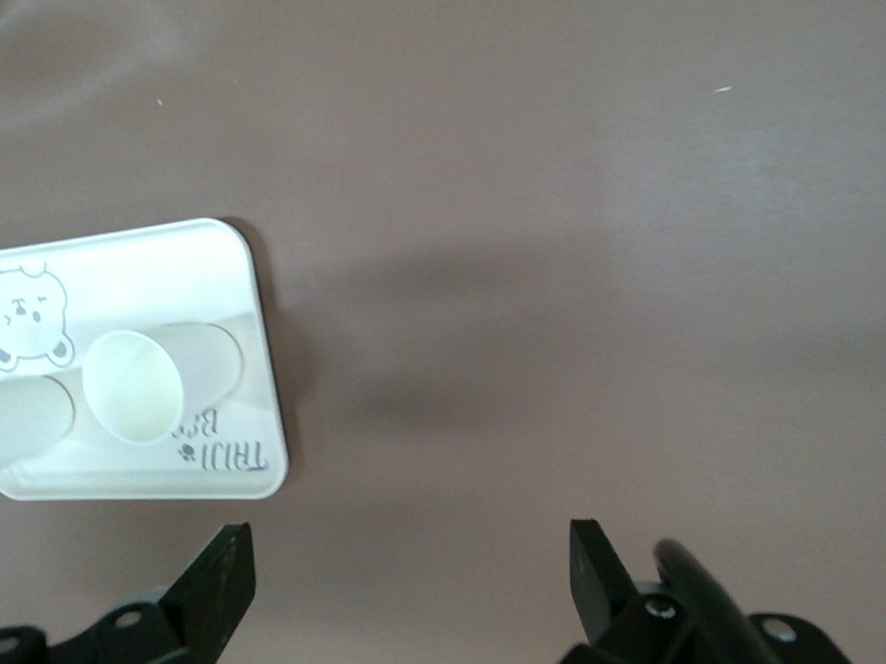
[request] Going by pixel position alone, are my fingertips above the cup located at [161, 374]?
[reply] no
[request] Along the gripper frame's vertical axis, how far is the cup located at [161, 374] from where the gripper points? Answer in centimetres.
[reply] up 1.1 cm
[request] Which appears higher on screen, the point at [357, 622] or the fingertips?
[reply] the fingertips
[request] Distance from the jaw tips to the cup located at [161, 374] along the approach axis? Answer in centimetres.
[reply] approx. 19.6 cm
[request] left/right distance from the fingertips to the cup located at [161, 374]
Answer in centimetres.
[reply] left 17.8 cm
